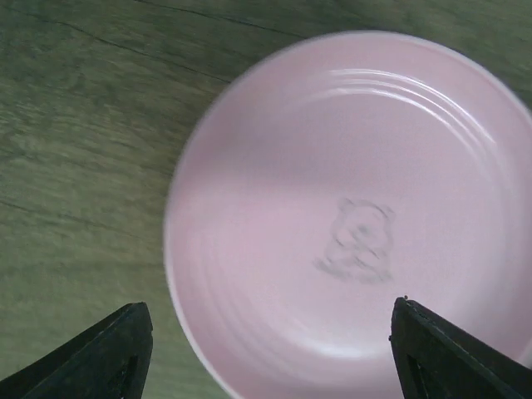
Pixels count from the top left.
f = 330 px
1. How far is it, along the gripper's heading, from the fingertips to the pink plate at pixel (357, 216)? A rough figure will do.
Around 9 centimeters forward.
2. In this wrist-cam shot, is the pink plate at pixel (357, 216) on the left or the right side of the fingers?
Right.
